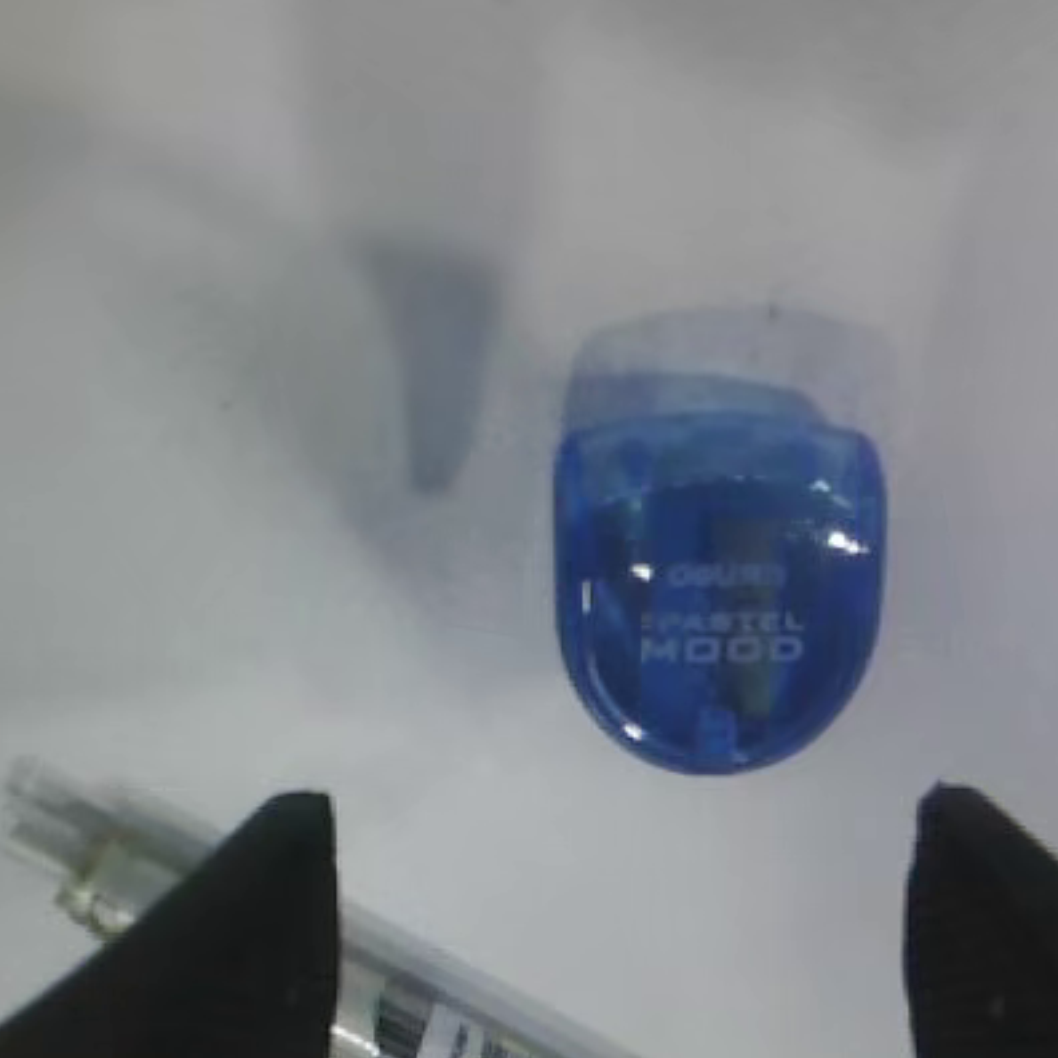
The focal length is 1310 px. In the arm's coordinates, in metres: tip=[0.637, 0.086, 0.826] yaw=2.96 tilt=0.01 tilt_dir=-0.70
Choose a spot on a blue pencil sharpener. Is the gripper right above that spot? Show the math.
Blue pencil sharpener: at (725, 586)
Where the gripper would land: (622, 737)
Error right in the image: about 0.011 m
Error up in the image: about 0.018 m
Image right, in the arm's axes = (cos(yaw), sin(yaw)) = (cos(2.96), sin(2.96)) = (-0.984, 0.181)
Image up, in the arm's axes = (-sin(yaw), cos(yaw)) = (-0.181, -0.984)
Move = error right * image right + error up * image up = 0.011 * (-0.984, 0.181) + 0.018 * (-0.181, -0.984) = (-0.014, -0.016) m
Target = tip + move = (0.637, 0.086) + (-0.014, -0.016) = (0.623, 0.070) m
Distance to move = sqrt((-0.014)^2 + (-0.016)^2) = 0.021 m
Lined up (within 0.02 m)? 0.021 >= 0.02, so no
